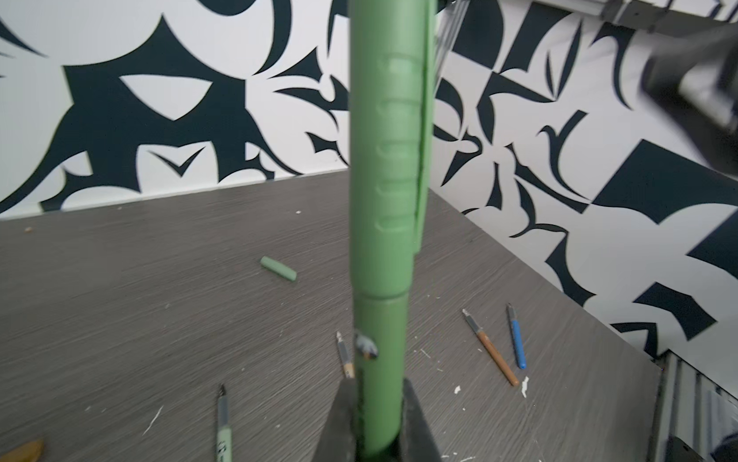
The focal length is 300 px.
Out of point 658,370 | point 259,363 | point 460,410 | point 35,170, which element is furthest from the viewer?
point 658,370

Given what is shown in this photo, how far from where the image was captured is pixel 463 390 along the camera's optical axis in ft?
1.286

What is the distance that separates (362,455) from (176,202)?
0.550 meters

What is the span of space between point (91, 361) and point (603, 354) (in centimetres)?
72.3

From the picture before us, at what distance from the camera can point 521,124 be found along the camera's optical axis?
26.38 inches

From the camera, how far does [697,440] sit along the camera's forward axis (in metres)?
0.428

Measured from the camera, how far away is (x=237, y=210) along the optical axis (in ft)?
1.745

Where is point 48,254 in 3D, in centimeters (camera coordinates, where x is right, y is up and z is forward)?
(-39.9, -2.8, 37.4)

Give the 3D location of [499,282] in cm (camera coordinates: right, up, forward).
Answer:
(25.8, -9.4, 58.4)

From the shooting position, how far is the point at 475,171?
2.554 feet

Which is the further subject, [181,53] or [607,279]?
[607,279]

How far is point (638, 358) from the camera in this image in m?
0.529

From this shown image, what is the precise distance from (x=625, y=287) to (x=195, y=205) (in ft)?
2.743

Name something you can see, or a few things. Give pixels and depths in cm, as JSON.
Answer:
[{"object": "orange-brown pen", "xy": [492, 352], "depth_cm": 44.3}, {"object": "green cap", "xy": [390, 134], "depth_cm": 4.9}, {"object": "dark green pen", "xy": [381, 378], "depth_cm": 6.4}]

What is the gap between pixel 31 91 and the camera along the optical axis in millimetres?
375

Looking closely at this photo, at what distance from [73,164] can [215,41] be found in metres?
0.268

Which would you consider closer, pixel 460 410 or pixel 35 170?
pixel 460 410

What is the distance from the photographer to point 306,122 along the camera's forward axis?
649mm
